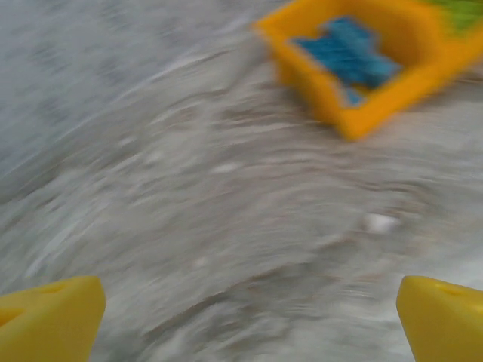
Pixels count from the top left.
Q: From the camera's perspective on the wrist, up or down to point at the orange bin @ (418, 41)?
A. down B. up
A: B
Q: Compute the depth of the blue lego @ (348, 45) in camera coordinates.
A. 0.316 m B. 0.152 m C. 0.219 m D. 0.105 m
A: A
Q: 0.2 m forward along the gripper axis — would that still leave it short of the orange bin @ (418, 41)?
A. Yes B. No
A: A
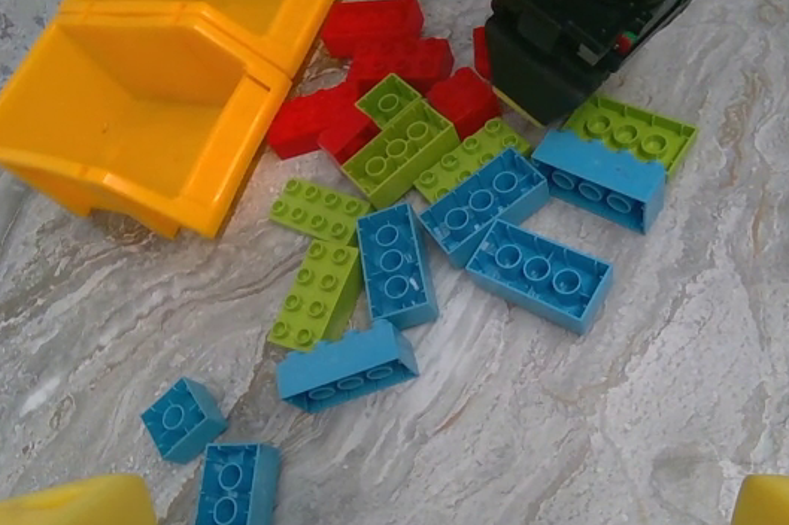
Q: Compute the depth of the blue brick @ (240, 473) in camera coordinates.
A. 0.283 m B. 0.162 m
A: A
Q: 0.07 m forward along the gripper axis — would that still leave it short of the smaller blue lego @ (184, 421)?
A. No B. Yes
A: B
